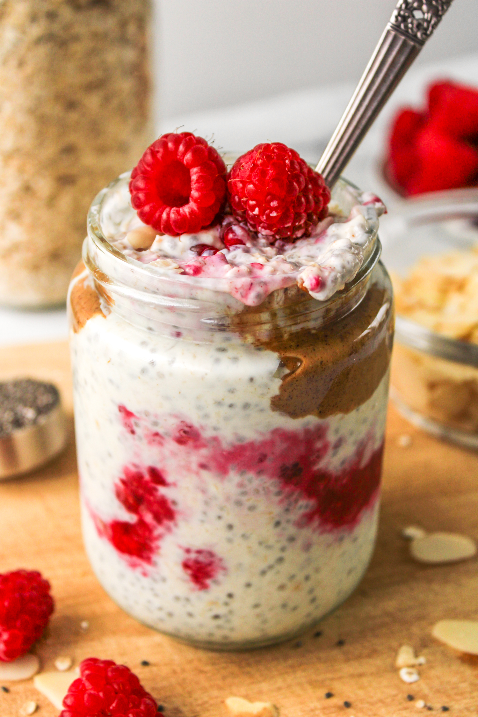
<question>Measure how far the fresh raspberry on top @ 277,192 and the glass jar @ 226,444 are from each other.</question>
<answer>~5.6 centimeters</answer>
<question>I'd like the distance from the camera to the jar rim @ 186,281.</question>
<answer>~24.4 centimeters</answer>
<question>Find the depth of the glass jar @ 226,444.</question>
<answer>~25.3 centimeters</answer>
